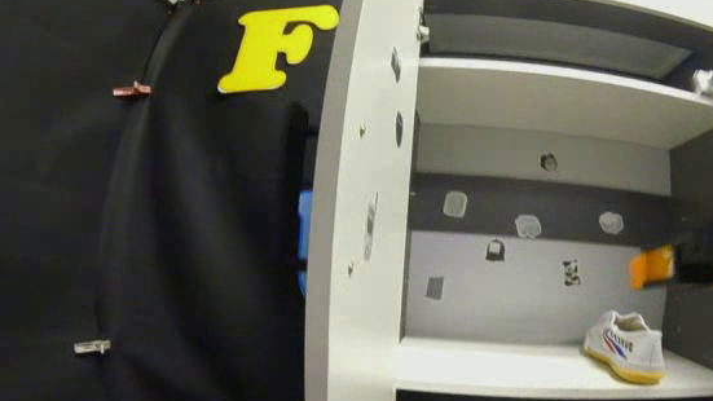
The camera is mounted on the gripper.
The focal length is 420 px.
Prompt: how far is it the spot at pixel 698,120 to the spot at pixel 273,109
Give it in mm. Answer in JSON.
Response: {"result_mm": 887}

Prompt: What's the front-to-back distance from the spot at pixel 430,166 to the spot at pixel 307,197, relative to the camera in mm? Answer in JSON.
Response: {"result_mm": 180}

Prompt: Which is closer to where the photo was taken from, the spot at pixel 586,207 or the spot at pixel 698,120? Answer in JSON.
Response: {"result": "spot at pixel 698,120"}

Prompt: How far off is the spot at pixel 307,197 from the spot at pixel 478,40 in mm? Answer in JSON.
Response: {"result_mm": 527}

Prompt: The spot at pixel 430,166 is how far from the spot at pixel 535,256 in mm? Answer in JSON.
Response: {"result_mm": 269}

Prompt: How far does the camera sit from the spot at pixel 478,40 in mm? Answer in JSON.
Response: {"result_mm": 723}

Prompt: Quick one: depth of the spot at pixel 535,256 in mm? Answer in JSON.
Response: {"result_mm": 680}

